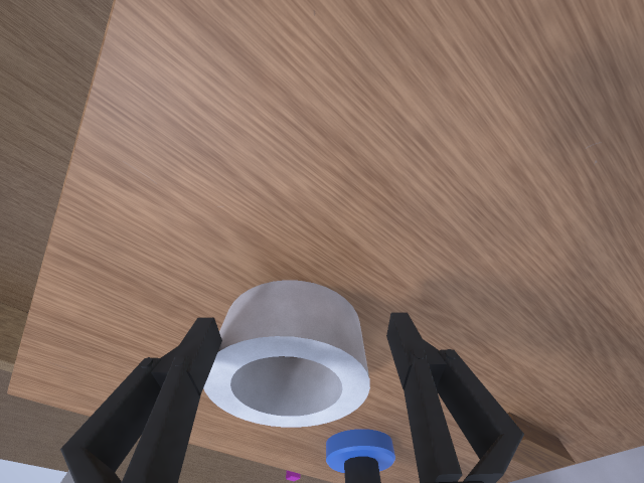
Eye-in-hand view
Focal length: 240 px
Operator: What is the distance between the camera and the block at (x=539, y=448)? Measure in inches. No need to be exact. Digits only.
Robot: 11
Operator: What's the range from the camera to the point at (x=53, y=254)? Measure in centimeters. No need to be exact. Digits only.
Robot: 16
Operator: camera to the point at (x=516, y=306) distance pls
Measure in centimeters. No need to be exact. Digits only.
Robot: 19
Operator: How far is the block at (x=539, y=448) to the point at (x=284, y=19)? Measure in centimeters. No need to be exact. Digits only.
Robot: 45
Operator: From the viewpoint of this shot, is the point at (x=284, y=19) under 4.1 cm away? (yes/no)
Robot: no
